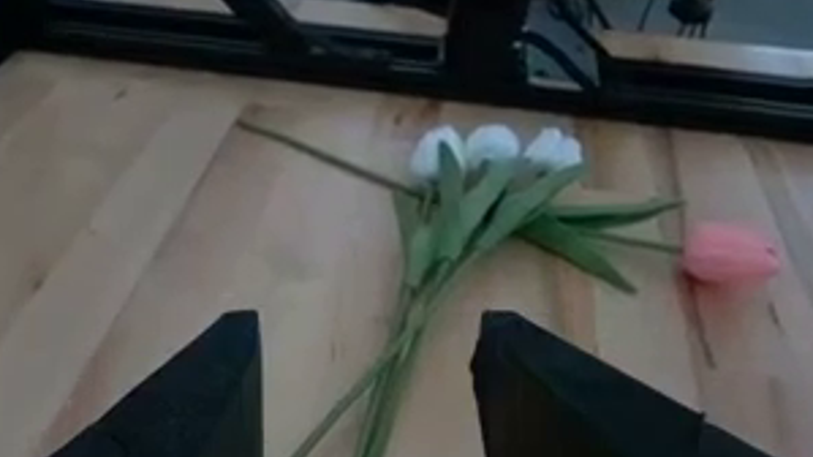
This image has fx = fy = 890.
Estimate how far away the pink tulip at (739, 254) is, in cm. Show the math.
True size ≈ 4.8 cm
Endpoints: (683, 254), (779, 254)
Size in the image = 779 − 683 = 96 px
Depth = focal length × true size / size in the image = 890 × 4.8 / 96 = 44.5 cm
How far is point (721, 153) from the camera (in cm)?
58.4
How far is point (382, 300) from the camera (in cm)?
44.6
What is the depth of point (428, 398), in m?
0.388
